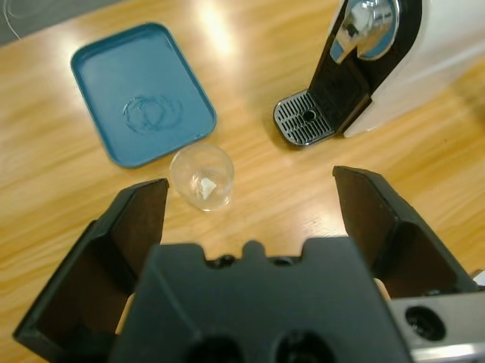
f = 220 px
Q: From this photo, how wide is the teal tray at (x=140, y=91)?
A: 0.172 metres
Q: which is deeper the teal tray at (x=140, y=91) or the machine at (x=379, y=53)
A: the teal tray
